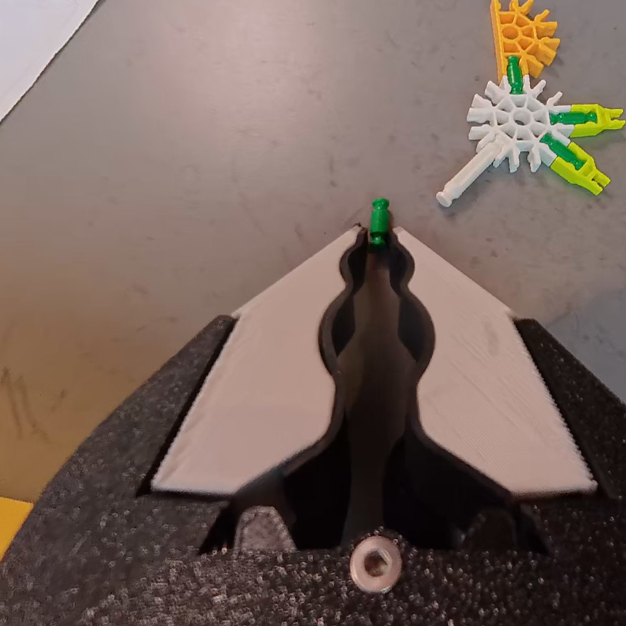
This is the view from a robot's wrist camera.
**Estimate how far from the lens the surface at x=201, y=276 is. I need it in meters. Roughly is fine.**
~0.16 m

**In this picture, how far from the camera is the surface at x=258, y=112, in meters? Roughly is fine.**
~0.17 m

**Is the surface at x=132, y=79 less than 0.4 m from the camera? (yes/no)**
yes

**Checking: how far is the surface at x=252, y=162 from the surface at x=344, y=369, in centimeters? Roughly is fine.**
~8 cm

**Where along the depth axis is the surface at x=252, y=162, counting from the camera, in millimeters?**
~165 mm

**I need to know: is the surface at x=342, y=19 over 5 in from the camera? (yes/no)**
yes

